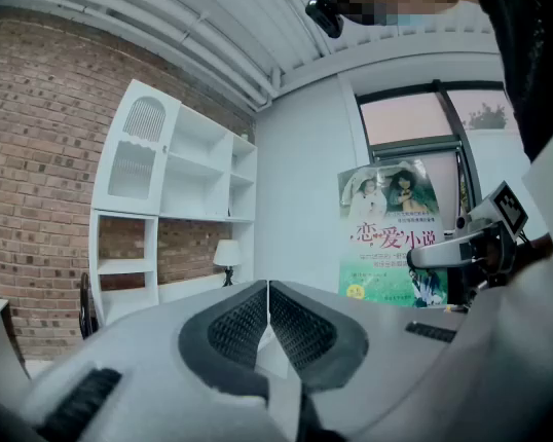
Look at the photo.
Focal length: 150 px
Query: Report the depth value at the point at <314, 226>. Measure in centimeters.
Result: Roughly 125.0 cm.
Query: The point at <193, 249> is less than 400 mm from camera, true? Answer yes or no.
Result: No.
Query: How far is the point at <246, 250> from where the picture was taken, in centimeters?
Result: Roughly 122.8 cm.
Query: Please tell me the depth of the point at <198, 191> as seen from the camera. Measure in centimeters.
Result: Roughly 102.5 cm.
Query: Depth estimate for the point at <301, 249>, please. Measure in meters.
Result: Roughly 1.294 m.
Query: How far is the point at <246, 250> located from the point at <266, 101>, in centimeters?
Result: Roughly 145.9 cm.
